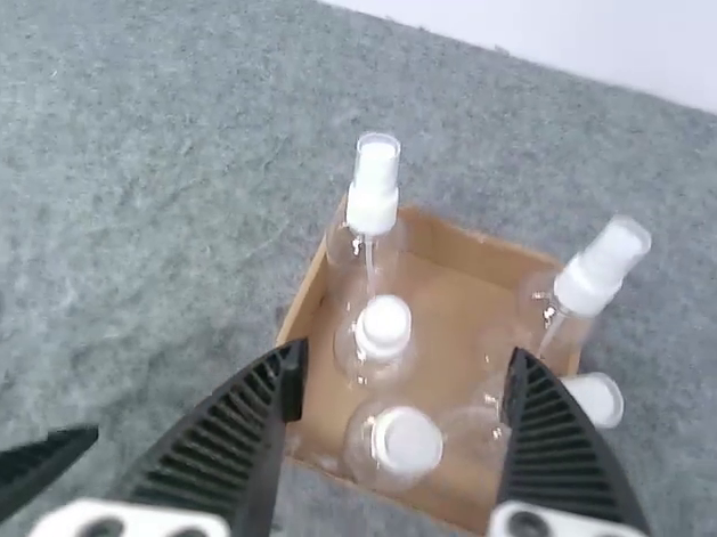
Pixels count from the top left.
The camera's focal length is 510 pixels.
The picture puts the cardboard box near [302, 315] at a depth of 345 millimeters.
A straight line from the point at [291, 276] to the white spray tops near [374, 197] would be 141 millimeters long.
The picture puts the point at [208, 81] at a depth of 477 millimeters.
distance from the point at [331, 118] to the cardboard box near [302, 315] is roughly 208 millimeters
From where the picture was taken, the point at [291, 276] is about 391 millimeters away.
